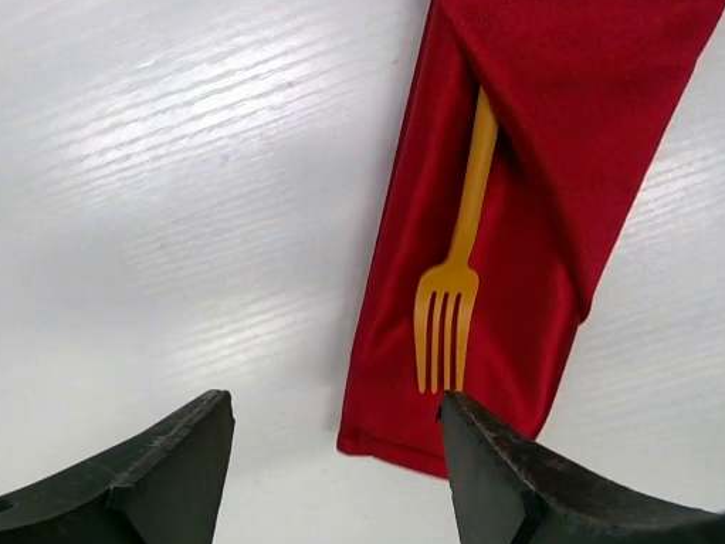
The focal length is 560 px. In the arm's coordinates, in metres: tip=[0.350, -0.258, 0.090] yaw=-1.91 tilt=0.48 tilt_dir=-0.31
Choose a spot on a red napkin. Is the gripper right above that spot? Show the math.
Red napkin: pixel (582, 70)
Spot straight below the gripper: (345, 301)
Gap right in the image ≈ 0.073 m
Gap up in the image ≈ 0.082 m
Image right, in the arm's axes = (cos(yaw), sin(yaw)) = (cos(-1.91), sin(-1.91)) = (-0.333, -0.943)
Image up, in the arm's axes = (-sin(yaw), cos(yaw)) = (0.943, -0.333)
Move = gap right · image right + gap up · image up = 0.073 · (-0.333, -0.943) + 0.082 · (0.943, -0.333) = (0.053, -0.096) m
Target = tip + move = (0.350, -0.258) + (0.053, -0.096) = (0.403, -0.354) m
Length of the move = √(0.053² + (-0.096)²) = 0.110 m
Lined up (within 0.02 m)? 0.110 ≥ 0.02, so no
